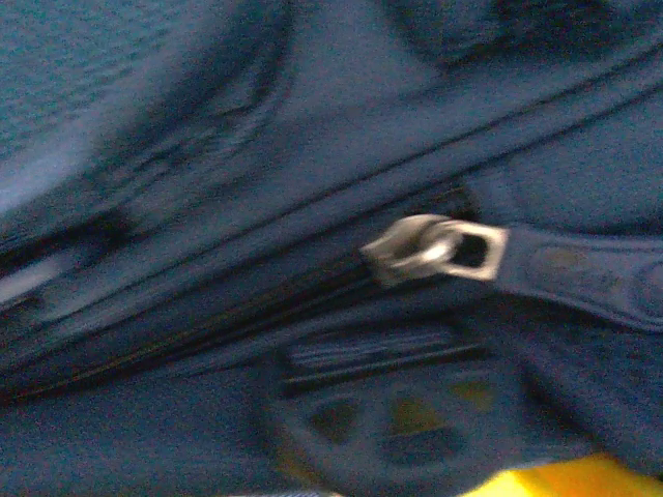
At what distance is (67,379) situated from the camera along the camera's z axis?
0.337 ft

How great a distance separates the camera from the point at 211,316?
0.319 ft

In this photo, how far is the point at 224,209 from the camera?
0.303 feet
